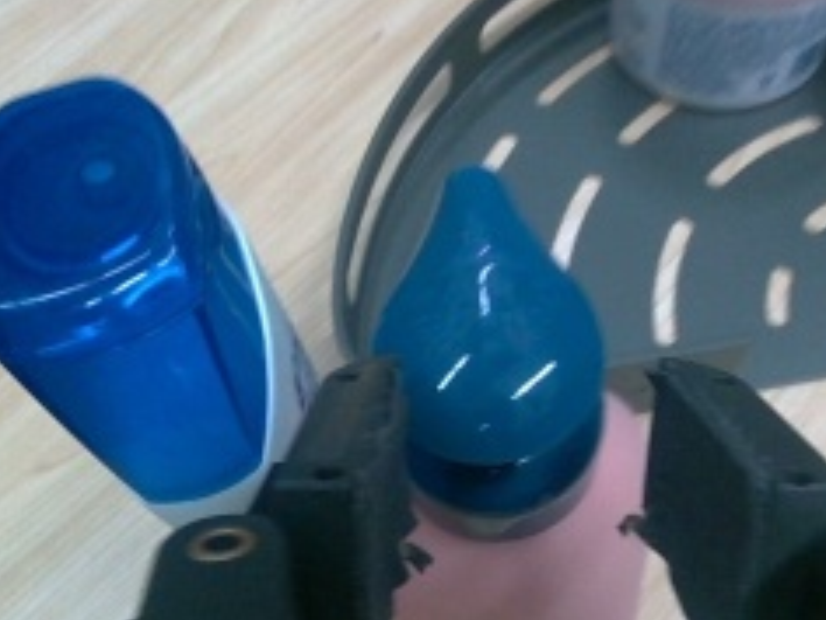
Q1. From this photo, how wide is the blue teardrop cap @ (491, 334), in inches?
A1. Looks like 1.1 in.

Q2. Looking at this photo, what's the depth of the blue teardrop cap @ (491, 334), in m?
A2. 0.099 m.

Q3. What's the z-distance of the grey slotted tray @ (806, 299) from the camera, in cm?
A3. 27.4 cm from the camera.

